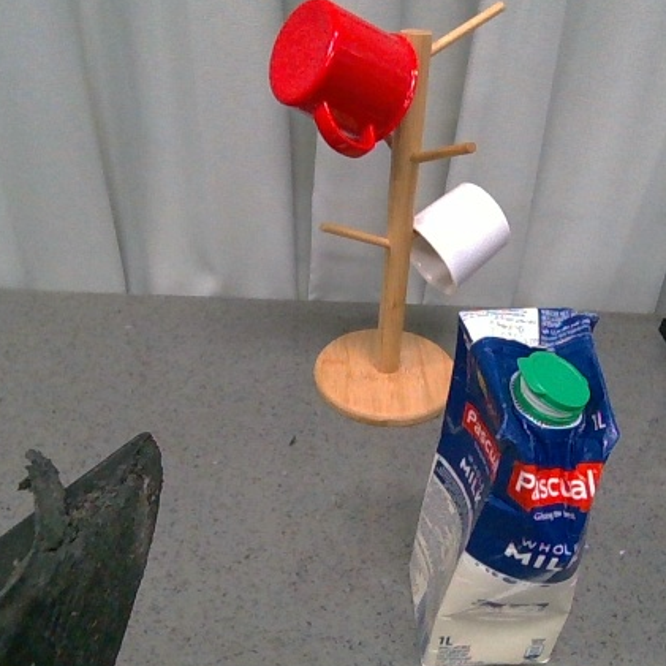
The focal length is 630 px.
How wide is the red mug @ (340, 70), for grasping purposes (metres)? About 0.094 metres, judging by the image.
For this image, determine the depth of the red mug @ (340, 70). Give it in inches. Looks like 14.6 inches.
